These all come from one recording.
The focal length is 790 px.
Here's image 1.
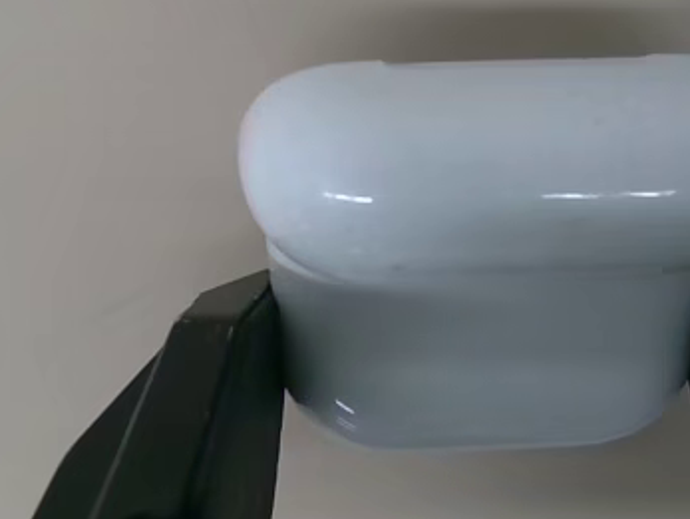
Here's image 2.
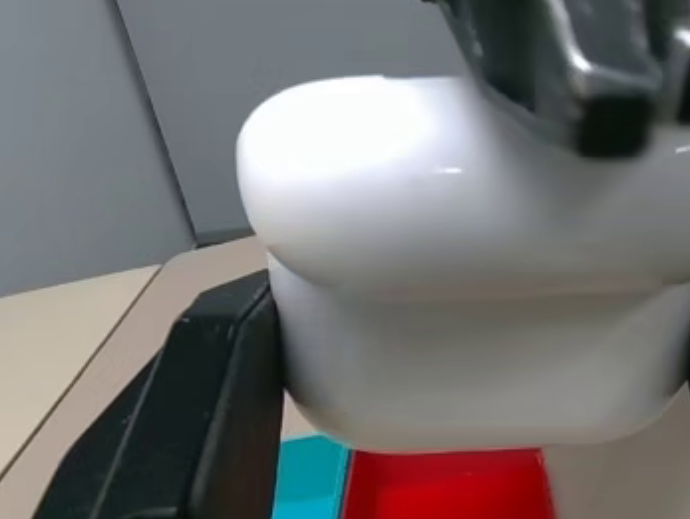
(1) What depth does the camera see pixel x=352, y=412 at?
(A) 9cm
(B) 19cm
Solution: (A)
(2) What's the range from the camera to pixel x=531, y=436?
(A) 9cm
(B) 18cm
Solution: (A)
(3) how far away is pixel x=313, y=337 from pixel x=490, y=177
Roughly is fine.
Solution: 3cm
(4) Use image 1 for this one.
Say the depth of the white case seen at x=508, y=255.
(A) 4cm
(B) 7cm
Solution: (B)
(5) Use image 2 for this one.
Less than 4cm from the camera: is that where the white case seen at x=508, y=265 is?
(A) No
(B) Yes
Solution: (A)
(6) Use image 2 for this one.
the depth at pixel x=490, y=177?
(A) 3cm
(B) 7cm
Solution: (B)
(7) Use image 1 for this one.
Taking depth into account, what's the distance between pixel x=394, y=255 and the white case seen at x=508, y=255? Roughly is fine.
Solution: 1cm
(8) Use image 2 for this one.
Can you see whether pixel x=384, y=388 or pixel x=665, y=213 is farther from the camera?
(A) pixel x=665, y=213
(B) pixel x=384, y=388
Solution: (B)
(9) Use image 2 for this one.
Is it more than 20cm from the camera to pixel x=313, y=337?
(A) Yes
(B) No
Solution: (B)
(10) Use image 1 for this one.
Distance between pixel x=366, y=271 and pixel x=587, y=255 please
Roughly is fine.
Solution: 2cm
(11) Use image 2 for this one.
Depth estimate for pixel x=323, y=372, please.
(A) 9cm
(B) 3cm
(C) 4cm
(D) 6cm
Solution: (A)
